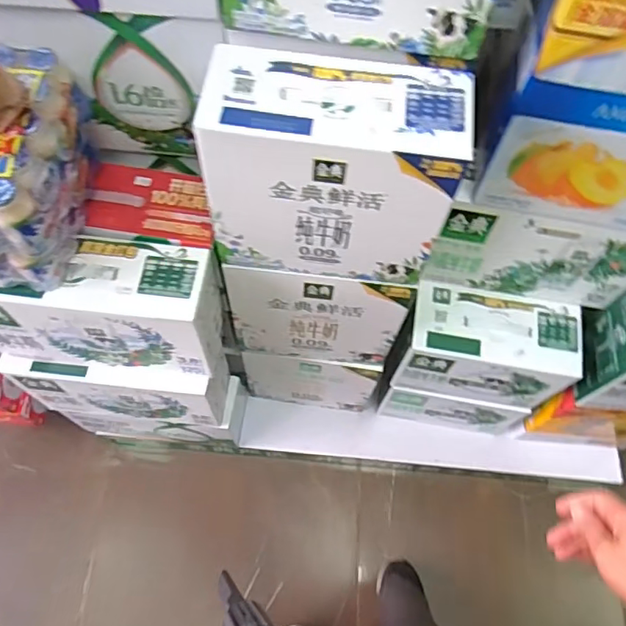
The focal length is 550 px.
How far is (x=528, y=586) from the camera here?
46.86 inches

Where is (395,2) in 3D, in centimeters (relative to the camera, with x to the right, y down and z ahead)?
(7.8, -29.3, 52.1)

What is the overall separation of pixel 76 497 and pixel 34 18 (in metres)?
1.008

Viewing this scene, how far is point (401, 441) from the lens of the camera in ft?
4.072

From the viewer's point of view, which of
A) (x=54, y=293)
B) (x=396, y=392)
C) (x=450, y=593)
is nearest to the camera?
(x=54, y=293)

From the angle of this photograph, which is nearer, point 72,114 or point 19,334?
point 72,114

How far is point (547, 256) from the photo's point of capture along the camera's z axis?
2.697 ft

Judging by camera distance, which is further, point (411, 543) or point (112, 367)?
point (411, 543)

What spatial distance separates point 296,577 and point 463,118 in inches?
39.90

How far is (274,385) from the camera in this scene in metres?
1.192

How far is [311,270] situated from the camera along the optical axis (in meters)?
0.721

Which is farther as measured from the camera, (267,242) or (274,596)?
(274,596)

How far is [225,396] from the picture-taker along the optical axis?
3.357 feet

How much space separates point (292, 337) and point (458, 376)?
303 millimetres

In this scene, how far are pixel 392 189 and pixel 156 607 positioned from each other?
101.9 centimetres

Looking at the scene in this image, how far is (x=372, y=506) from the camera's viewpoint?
126.0cm

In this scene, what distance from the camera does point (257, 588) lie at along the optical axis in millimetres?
1162

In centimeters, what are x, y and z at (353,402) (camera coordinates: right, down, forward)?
(8.9, 19.4, 119.8)

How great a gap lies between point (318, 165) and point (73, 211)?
1.056ft

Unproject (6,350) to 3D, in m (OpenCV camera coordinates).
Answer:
(-0.449, 0.055, 0.808)

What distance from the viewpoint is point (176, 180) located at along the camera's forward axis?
74.1cm

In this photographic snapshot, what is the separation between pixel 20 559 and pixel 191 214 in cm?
93.2

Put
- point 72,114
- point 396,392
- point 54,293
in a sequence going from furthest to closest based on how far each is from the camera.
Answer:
1. point 396,392
2. point 54,293
3. point 72,114
